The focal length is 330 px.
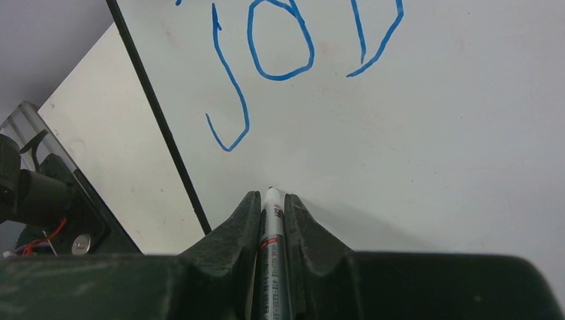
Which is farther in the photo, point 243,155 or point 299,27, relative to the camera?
point 243,155

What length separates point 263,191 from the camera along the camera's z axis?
19.1 cm

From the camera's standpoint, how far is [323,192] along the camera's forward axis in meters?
0.182

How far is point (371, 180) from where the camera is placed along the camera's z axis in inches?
6.83

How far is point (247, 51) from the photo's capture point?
6.51 inches

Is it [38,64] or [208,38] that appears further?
[38,64]

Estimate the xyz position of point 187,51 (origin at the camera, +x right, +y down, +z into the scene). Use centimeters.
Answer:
(-5.0, -5.7, 17.2)

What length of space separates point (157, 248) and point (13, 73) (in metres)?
0.461

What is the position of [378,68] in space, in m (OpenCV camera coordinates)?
(0.045, -0.043, 0.154)

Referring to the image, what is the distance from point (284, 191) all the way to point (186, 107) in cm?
7.3

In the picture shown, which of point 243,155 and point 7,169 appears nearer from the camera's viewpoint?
point 243,155

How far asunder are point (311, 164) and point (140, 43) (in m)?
0.114

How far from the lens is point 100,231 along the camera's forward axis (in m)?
0.380

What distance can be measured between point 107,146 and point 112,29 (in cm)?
25.3

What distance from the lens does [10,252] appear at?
432 mm

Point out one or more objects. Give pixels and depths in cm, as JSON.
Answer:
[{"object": "marker", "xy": [271, 282], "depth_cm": 8.9}]

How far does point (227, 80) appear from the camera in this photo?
173 mm

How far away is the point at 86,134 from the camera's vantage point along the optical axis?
47.5cm
